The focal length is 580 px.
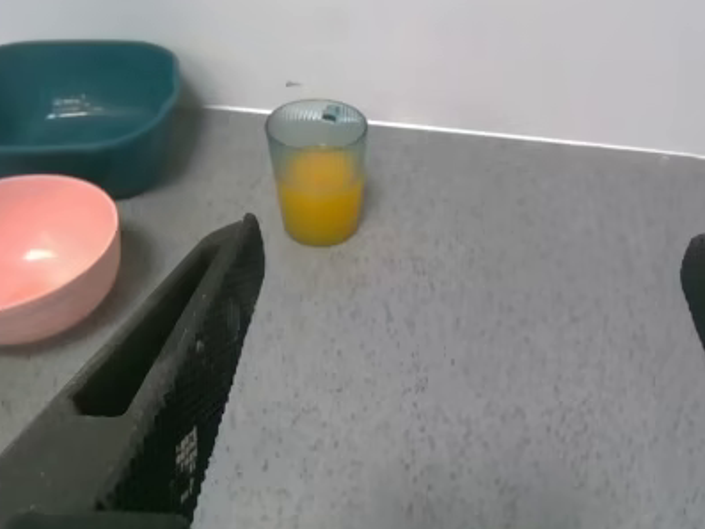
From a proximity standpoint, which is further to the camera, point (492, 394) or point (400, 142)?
point (400, 142)

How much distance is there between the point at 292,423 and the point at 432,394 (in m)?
0.102

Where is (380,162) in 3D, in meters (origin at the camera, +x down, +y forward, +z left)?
(-0.112, 0.639, -0.033)

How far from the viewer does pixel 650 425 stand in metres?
0.395

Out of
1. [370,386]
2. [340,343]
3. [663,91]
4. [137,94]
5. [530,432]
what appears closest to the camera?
[530,432]

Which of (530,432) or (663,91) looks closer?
(530,432)

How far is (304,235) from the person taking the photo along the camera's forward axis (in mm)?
529

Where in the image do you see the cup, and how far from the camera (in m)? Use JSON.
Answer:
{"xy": [318, 171], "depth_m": 0.475}

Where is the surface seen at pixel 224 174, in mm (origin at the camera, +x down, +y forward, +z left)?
(-93, 621, 130)

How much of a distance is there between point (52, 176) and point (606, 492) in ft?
1.567

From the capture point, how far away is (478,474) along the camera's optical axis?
1.228ft

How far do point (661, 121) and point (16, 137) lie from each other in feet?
2.327

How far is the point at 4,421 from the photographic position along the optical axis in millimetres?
416

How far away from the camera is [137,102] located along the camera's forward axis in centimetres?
66.9

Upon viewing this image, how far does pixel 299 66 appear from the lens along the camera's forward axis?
66.8 centimetres

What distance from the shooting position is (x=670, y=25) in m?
0.565

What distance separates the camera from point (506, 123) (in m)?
0.669
